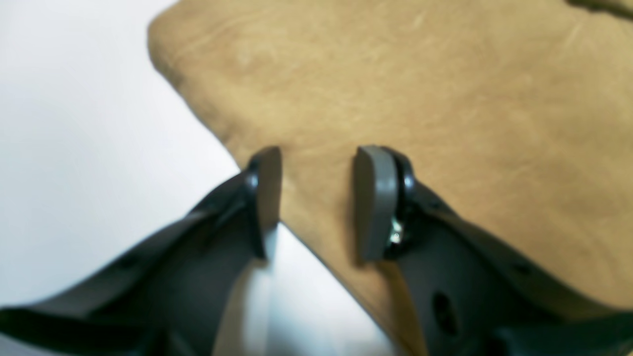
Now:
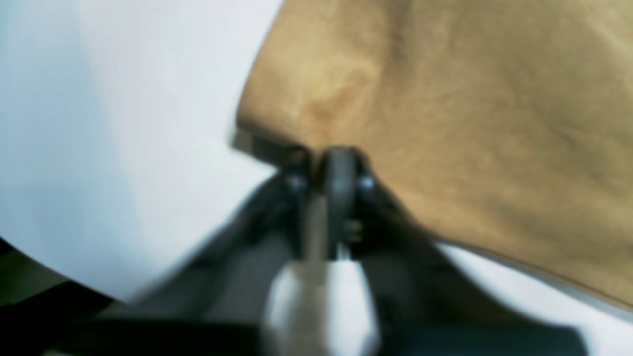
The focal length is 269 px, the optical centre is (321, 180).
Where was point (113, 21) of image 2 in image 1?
out of view
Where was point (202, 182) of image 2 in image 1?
out of view
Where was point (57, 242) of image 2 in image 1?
out of view
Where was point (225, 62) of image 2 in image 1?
out of view
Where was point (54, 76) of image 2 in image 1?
out of view
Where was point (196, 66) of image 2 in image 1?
out of view
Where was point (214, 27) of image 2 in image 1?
out of view
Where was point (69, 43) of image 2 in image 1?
out of view
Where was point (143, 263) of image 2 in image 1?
out of view
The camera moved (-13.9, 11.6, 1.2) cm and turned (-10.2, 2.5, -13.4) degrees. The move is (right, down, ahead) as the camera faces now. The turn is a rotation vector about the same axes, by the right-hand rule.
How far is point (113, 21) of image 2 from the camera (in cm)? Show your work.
Same point in image 1: out of view, so can't triangulate
Depth ≈ 11.4 cm
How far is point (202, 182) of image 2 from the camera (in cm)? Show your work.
Same point in image 1: out of view, so can't triangulate
Depth ≈ 12.4 cm
